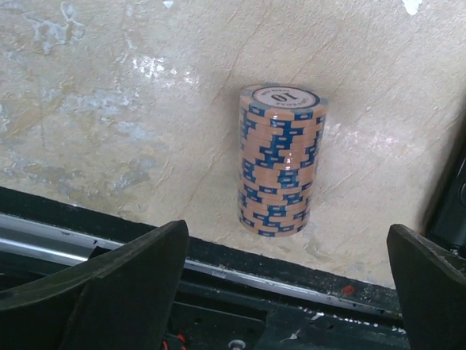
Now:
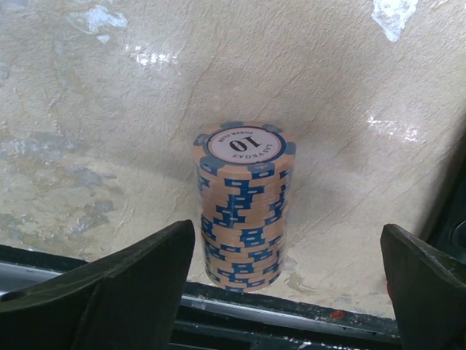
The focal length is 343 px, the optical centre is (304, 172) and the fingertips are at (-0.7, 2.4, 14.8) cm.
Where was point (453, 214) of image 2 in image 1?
[461, 175]
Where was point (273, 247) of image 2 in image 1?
[304, 192]
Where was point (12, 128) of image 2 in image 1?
[78, 83]
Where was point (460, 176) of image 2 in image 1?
out of view
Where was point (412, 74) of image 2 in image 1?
[427, 44]
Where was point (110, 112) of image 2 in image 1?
[165, 71]
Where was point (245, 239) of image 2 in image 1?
[282, 180]
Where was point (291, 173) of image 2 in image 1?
[323, 124]
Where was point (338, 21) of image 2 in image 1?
out of view
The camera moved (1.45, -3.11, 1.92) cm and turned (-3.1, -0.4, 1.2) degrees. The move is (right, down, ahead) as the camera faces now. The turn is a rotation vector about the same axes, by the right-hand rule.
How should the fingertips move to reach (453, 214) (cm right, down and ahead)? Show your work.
Same point in image 1: (461, 175)
Lens distortion: small
With the camera's turn undone = (461, 175) rotated by (3.1, 0.4, -1.2) degrees = (464, 153)
Parallax in y = 153 − 214 = -61 px
Pixels from centre = 153 − 172 = -19 px
Depth = (focal length × move down − pixels from centre × move ahead) ÷ parallax = (343 × (-3.11) − (-19) × 1.92) ÷ (-61) = (-1066.73 − (-36.48)) ÷ (-61) = -1030.25 ÷ (-61) = 16.9 cm
Right of the camera = (x − centre x) × depth ÷ focal length = (453 − 304) × 16.9 ÷ 343 = 7.3 cm
Down from the camera = (y − centre y) × depth ÷ focal length = (214 − 172) × 16.9 ÷ 343 = 2.1 cm
Offset = (right, down, depth) − fingertips = (7.3, 2.1, 16.9) − (-0.7, 2.4, 14.8) = (8.0, -0.3, 2.1) cm
Would the fingertips close on that exact spot? no
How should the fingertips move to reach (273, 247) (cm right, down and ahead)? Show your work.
Same point in image 1: (304, 192)
Lens distortion: small
With the camera's turn undone = (304, 192) rotated by (3.1, 0.4, -1.2) degrees = (307, 173)
Parallax in y = 173 − 247 = -74 px
Pixels from centre = 173 − 172 = 1 px
Depth = (focal length × move down − pixels from centre × move ahead) ÷ parallax = (343 × (-3.11) − 1 × 1.92) ÷ (-74) = (-1066.73 − 1.92) ÷ (-74) = -1068.65 ÷ (-74) = 14.4 cm
Right of the camera = (x − centre x) × depth ÷ focal length = (273 − 304) × 14.4 ÷ 343 = -1.3 cm
Down from the camera = (y − centre y) × depth ÷ focal length = (247 − 172) × 14.4 ÷ 343 = 3.1 cm
Offset = (right, down, depth) − fingertips = (-1.3, 3.1, 14.4) − (-0.7, 2.4, 14.8) = (-0.6, 0.7, -0.4) cm
Would the fingertips close on that exact spot? yes
